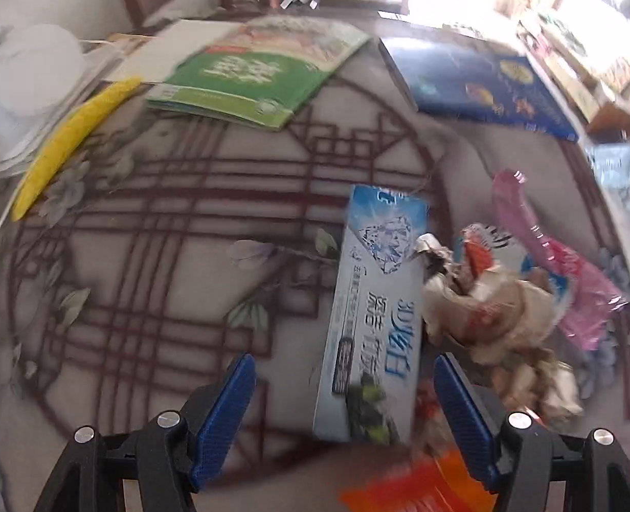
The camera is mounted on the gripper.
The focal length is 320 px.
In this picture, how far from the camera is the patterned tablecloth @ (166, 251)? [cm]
21.5 centimeters

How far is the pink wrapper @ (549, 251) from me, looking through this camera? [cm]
17.6 centimeters

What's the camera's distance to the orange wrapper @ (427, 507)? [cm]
9.2 centimeters

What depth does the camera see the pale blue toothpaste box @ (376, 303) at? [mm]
157 millimeters

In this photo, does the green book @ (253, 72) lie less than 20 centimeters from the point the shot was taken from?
no

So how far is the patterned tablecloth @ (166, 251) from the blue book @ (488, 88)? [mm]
400 millimeters

